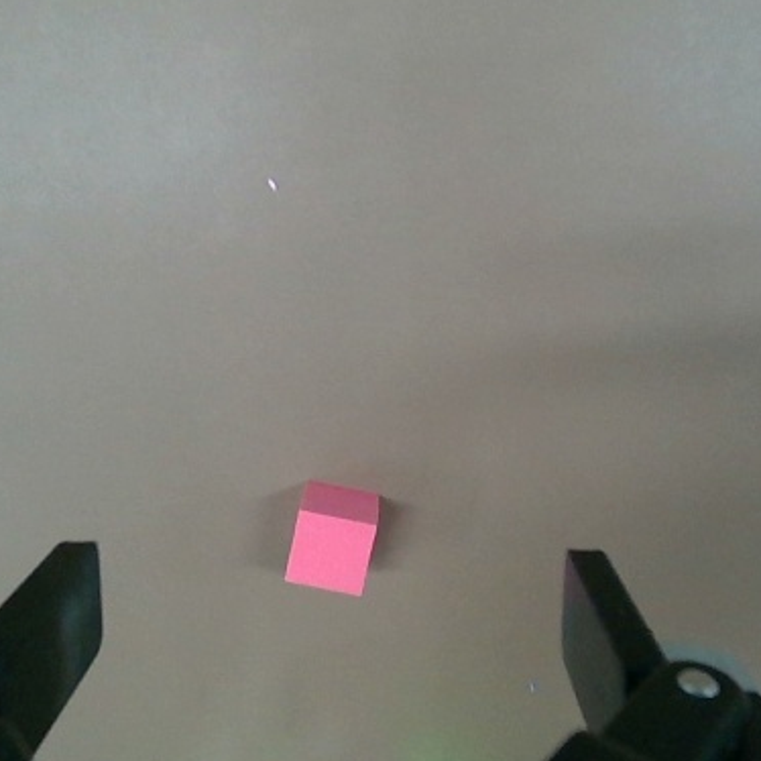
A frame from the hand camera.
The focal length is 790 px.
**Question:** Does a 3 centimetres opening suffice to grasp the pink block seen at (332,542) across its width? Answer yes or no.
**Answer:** no

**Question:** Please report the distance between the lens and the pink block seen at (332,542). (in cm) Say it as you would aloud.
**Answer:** sixty centimetres

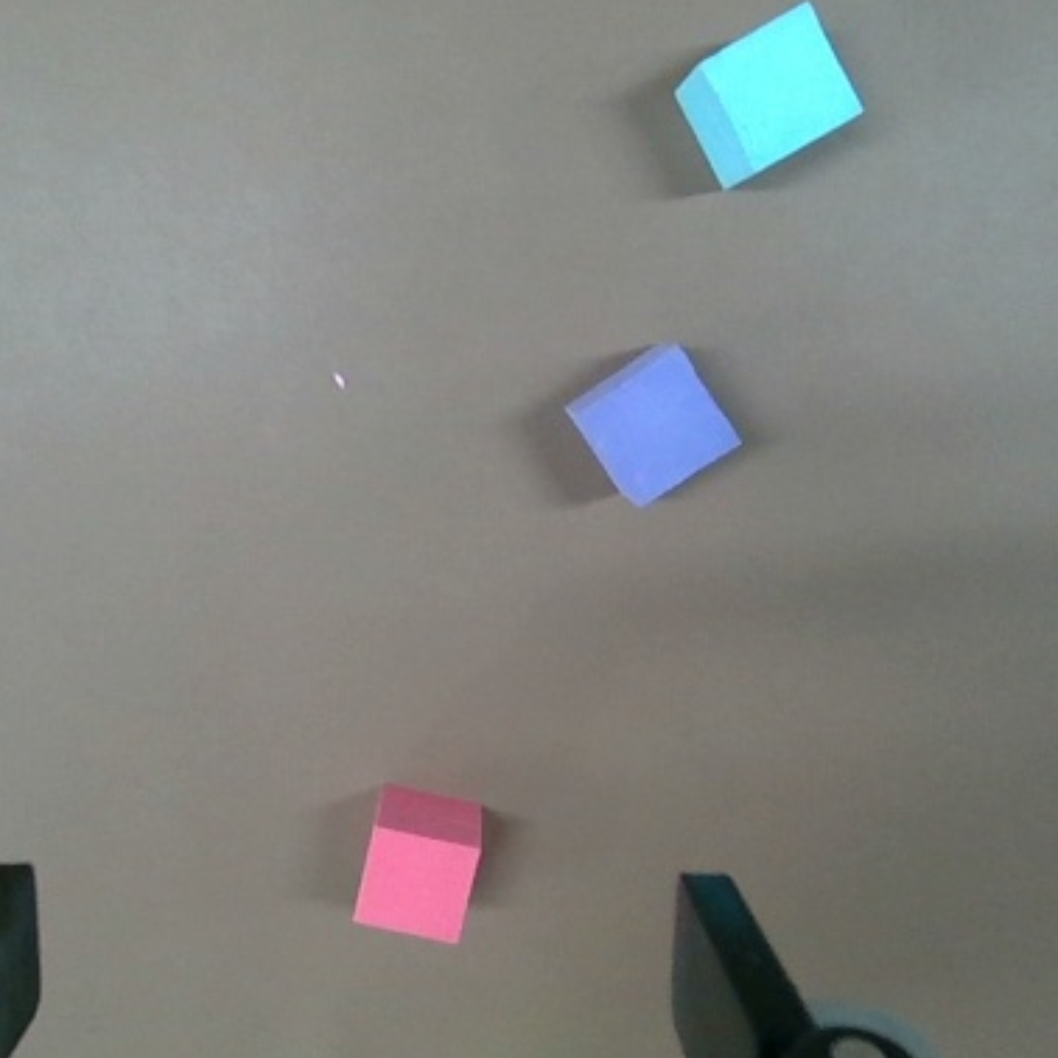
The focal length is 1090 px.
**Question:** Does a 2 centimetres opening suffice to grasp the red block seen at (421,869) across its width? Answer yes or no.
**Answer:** no

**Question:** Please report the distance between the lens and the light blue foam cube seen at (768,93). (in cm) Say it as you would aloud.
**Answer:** fifty-two centimetres

